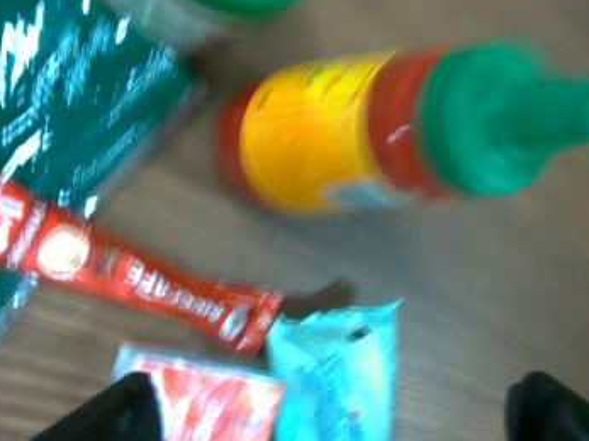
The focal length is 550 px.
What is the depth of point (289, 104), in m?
0.197
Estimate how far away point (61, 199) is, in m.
0.217
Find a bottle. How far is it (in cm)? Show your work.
Pixel: (430, 124)
Opposite edges: (426, 51), (440, 200)
Span in the image = √((440 - 426)² + (200 - 51)²) = 150 px
Physical span ≈ 4.3 cm
Depth = focal length × physical span / span in the image = 550 × 4.3 / 150 = 15.8 cm
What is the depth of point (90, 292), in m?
0.232
